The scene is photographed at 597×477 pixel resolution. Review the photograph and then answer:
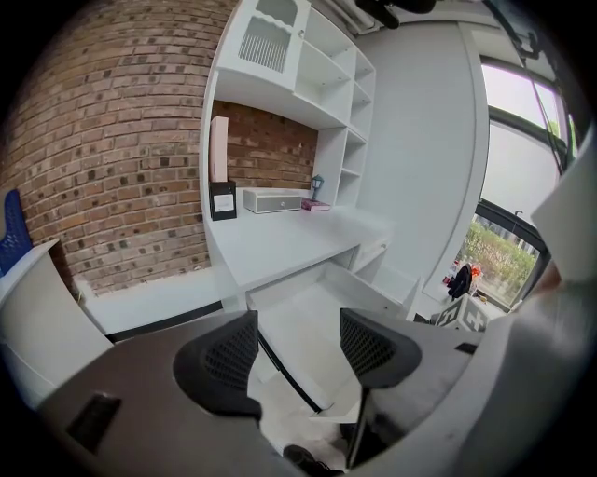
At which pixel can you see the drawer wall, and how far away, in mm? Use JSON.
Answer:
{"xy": [368, 291], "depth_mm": 414}

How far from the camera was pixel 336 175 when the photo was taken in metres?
0.804

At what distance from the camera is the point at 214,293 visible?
81.9cm

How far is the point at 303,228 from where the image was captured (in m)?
0.453

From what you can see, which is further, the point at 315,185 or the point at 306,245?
the point at 315,185

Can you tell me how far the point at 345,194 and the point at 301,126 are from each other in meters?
0.605

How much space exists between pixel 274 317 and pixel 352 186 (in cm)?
102.1

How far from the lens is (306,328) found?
0.348 m

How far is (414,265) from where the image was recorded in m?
0.890

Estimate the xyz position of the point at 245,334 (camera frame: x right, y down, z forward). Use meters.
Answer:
(-0.033, 0.060, 0.074)

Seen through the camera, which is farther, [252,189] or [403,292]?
[403,292]

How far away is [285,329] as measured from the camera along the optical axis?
33.9 cm

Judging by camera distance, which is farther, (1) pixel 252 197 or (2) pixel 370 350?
(1) pixel 252 197

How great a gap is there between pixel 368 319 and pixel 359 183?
3.564 feet

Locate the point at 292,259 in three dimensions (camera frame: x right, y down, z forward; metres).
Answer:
(-0.015, 0.044, 0.278)

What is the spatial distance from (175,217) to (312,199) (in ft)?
2.607

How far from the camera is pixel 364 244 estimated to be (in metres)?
0.464

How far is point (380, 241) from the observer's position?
62.1 cm
